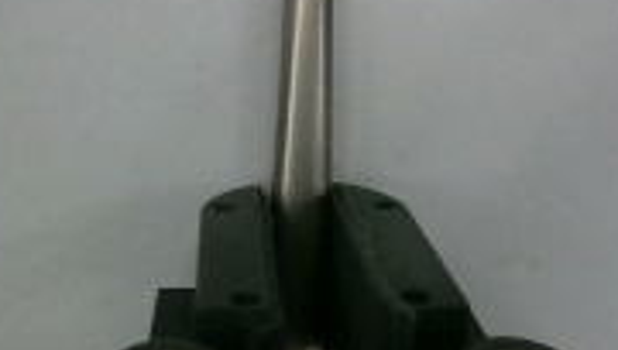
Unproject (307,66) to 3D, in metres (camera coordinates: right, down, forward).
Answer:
(-0.001, -0.015, 0.105)

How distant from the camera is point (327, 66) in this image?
0.106 meters

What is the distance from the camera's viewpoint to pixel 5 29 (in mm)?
100

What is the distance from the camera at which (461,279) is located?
0.111 m

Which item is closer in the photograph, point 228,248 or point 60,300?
point 228,248

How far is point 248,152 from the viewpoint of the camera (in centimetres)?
10.1

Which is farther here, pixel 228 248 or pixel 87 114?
pixel 87 114

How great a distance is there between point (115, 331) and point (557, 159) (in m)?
0.069

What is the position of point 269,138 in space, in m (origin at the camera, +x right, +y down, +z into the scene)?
(-0.006, -0.005, 0.102)

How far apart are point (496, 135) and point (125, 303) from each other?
0.192 ft

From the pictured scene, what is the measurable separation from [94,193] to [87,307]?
1.7 centimetres

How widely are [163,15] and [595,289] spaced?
2.93 inches

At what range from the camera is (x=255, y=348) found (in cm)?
7.0

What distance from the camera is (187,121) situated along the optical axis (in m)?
0.104

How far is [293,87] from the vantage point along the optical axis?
105 mm

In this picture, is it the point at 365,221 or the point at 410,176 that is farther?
the point at 410,176

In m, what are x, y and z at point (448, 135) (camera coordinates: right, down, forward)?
(0.019, -0.006, 0.109)

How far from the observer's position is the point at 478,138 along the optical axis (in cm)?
10.9

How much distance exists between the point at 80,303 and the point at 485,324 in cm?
5.9

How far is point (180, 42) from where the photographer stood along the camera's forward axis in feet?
0.338
